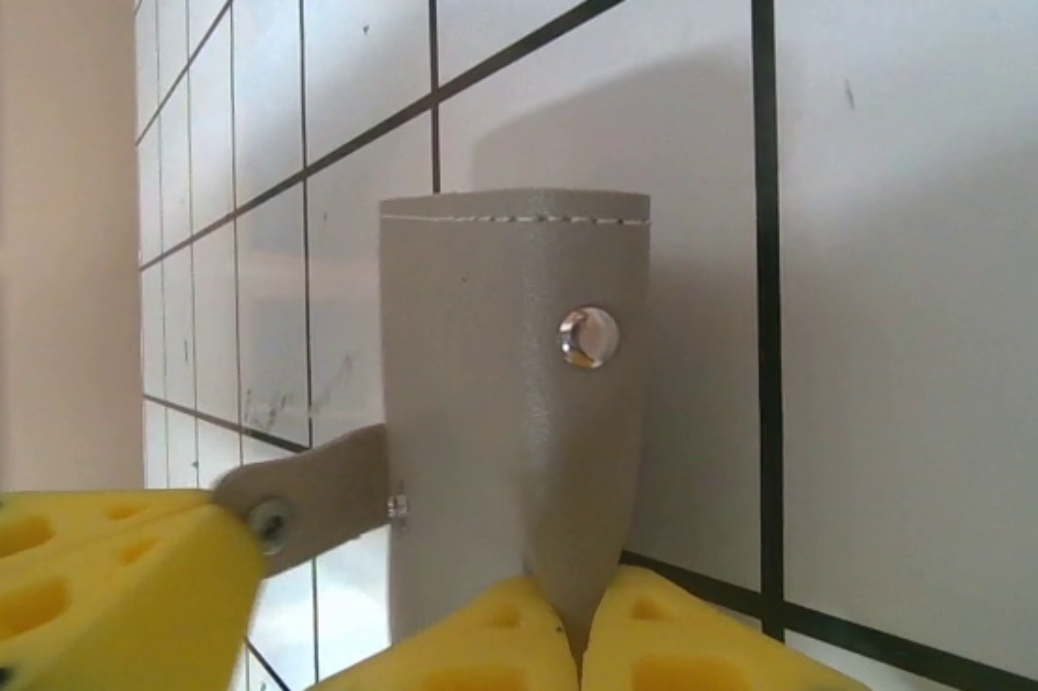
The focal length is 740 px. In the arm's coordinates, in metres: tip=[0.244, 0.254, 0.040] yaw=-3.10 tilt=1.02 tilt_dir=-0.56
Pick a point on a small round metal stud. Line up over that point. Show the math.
Small round metal stud: at (587, 334)
Going straight down, the gripper lands at: (738, 578)
Gap right in the picture ≈ 0.010 m, after correcting for the viewing angle (in raw pixels, the point is left of the landing spot)
Gap up in the picture ≈ 0.036 m
Picture right, in the arm's axes = (cos(yaw), sin(yaw)) = (cos(-3.10), sin(-3.10)) = (-0.999, -0.042)
Picture up, in the arm's axes = (-sin(yaw), cos(yaw)) = (0.042, -0.999)
Move = gap right × picture right + gap up × picture up = 0.010 × (-0.999, -0.042) + 0.036 × (0.042, -0.999) = (-0.008, -0.036) m
Goal = tip + move = (0.244, 0.254) + (-0.008, -0.036) = (0.236, 0.218) m
Distance to move = √((-0.008)² + (-0.036)²) = 0.037 m
Lined up before moving (within 0.02 m)? 0.037 ≥ 0.02, so no
